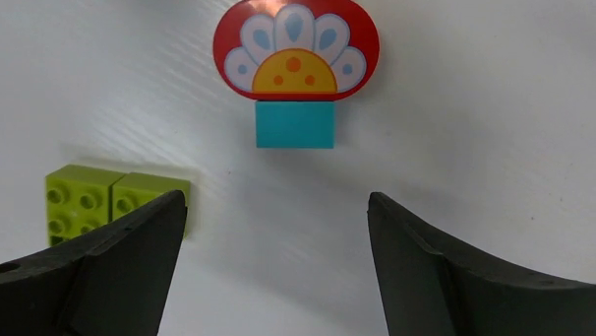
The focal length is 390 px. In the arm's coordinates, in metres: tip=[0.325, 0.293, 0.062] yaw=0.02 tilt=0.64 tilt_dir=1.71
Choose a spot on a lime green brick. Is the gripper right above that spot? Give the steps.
Lime green brick: at (77, 188)
Going straight down, the gripper lands at: (286, 169)
Gap right in the image ≈ -0.098 m
Gap up in the image ≈ -0.006 m
Image right, in the arm's axes = (cos(yaw), sin(yaw)) = (cos(0.02), sin(0.02)) = (1.000, 0.020)
Image up, in the arm's axes = (-sin(yaw), cos(yaw)) = (-0.020, 1.000)
Move = gap right * image right + gap up * image up = -0.098 * (1.000, 0.020) + (-0.006) * (-0.020, 1.000) = (-0.098, -0.008) m
Goal = tip + move = (0.325, 0.293) + (-0.098, -0.008) = (0.227, 0.285) m
Distance to move = sqrt((-0.098)^2 + (-0.008)^2) = 0.098 m
Lined up (within 0.02 m)? 0.098 >= 0.02, so no
